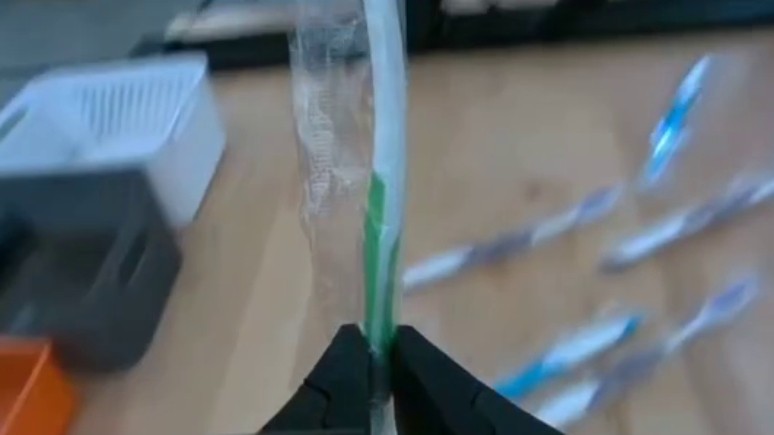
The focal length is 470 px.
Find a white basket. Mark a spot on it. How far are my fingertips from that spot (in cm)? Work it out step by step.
Where the fingertips would meet: at (380, 342), depth ≈ 11.0 cm
White basket: at (117, 116), depth ≈ 49.3 cm
Ahead = object depth - fingertip depth = 49.3 - 11.0 = 38.3 cm
Right of the fingertips ≈ -24.0 cm
Down from the fingertips ≈ -17.0 cm
Distance = sqrt(ahead^2 + right^2 + down^2) = sqrt(38.3^2 + (-24.0)^2 + (-17.0)^2) = 48.3 cm
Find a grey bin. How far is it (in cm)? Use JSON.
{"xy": [56, 264], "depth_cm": 42.0}
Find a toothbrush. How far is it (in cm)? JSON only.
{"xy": [589, 394], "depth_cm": 26.3}
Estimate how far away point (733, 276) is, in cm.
29.7
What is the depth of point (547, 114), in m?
0.43
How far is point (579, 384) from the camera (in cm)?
27.0
